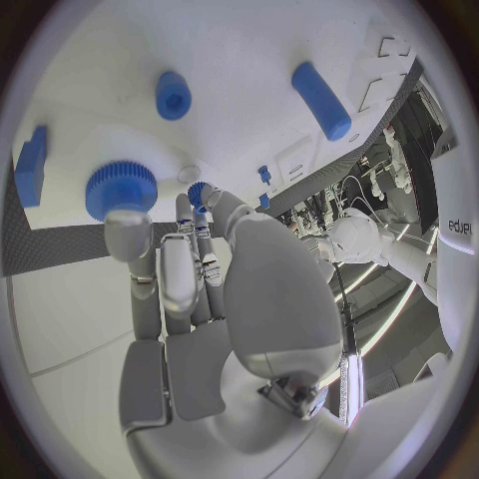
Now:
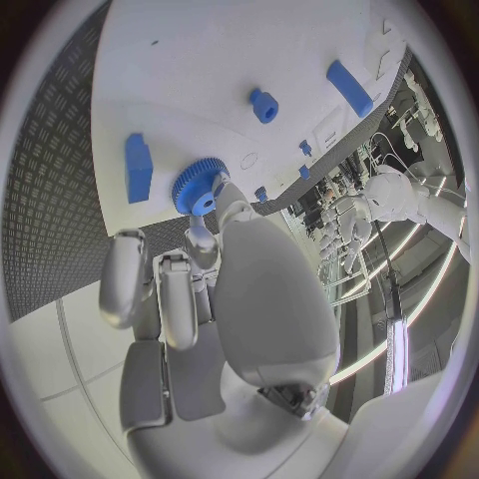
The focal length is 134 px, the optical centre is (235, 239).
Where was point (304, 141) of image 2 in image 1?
[264, 166]
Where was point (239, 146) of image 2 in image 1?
[170, 153]
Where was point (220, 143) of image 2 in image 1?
[140, 145]
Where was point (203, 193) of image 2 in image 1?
[114, 204]
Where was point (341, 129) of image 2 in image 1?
[310, 163]
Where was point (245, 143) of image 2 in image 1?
[178, 151]
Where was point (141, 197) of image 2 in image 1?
moved
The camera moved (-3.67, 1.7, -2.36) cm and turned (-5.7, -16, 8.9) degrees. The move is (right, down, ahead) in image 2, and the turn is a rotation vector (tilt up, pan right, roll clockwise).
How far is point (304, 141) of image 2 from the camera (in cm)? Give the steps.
In image 1: (264, 166)
Lens distortion: too large to triangulate
Depth ≈ 16.8 cm
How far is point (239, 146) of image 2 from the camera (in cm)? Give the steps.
In image 1: (170, 153)
Lens distortion: too large to triangulate
Depth ≈ 11.8 cm
